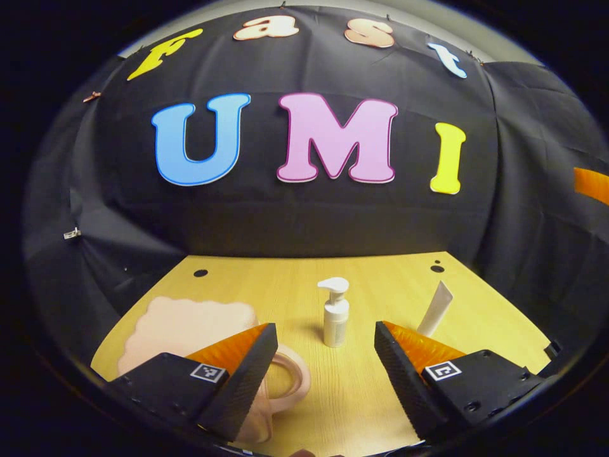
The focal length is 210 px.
Q1. Report the depth value at the white pump bottle at <335, 314>.
A1. 0.32 m.

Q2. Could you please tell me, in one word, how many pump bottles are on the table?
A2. One

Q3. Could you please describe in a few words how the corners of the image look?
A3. Dark, with a rounded fisheye border

Q4. Which has more distance from the camera: the surface at <290, 331> or the surface at <354, 109>?
A4. The surface at <354, 109>.

Q5. Of the two, the surface at <213, 96> and the spot at <436, 309>, which is closest to the camera?
A5. The spot at <436, 309>.

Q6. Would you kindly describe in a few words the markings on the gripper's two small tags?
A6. Black-and-white square marker patterns

